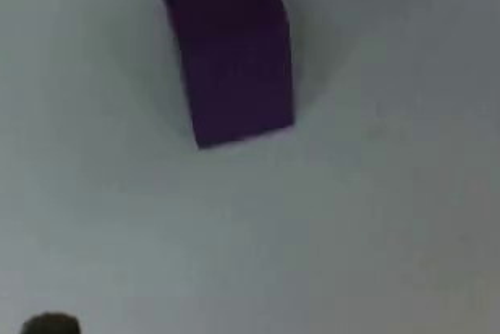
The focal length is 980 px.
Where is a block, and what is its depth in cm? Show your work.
Pixel: (224, 31)
Opposite edges: (179, 45), (288, 19)
Span in pixels = sqrt((288 - 179)^2 + (45 - 19)^2) = 112 px
Actual span: about 2.8 cm
Distance from the camera = focal length * actual span / span in pixels = 980 * 2.8 / 112 = 24.5 cm
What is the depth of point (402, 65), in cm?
28.7
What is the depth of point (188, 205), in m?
0.286
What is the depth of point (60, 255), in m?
0.285
